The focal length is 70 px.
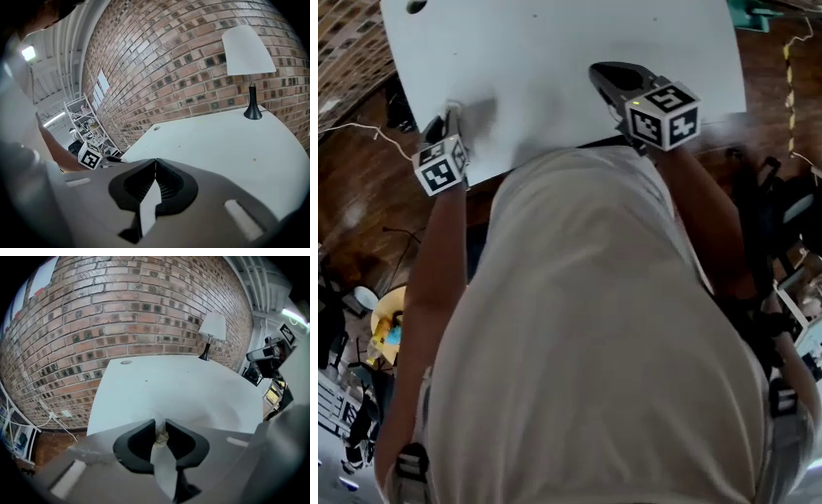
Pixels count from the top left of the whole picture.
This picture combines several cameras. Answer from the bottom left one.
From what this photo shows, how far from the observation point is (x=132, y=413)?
132 millimetres

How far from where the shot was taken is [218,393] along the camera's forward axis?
0.196 metres

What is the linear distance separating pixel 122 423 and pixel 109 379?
6.71 inches

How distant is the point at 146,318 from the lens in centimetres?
33.3

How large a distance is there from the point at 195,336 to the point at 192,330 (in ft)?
0.191

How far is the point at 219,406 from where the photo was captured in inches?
6.04

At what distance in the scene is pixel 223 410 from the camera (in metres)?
0.142

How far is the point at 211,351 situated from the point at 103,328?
3.305ft

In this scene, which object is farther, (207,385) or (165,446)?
(207,385)

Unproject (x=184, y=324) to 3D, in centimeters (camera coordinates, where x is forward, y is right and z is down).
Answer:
(42.8, 19.6, -41.7)

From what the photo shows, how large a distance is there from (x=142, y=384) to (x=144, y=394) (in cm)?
3.9

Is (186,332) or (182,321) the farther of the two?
(186,332)

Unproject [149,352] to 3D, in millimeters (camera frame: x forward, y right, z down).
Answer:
(459, -53, -199)

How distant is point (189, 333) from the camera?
18.99 inches

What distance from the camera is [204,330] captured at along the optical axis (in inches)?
15.21

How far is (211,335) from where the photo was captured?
42.7 centimetres

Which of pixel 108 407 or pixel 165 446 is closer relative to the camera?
pixel 165 446
